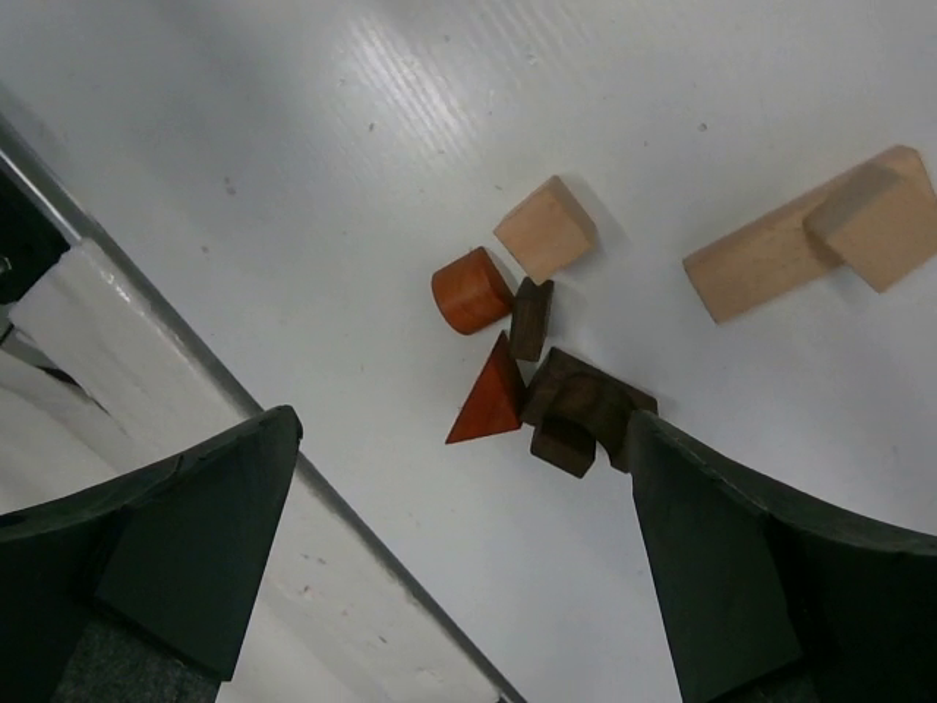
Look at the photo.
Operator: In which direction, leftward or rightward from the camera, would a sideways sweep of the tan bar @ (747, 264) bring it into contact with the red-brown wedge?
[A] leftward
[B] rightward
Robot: [A]
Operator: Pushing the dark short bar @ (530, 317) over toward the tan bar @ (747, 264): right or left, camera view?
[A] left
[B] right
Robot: [B]
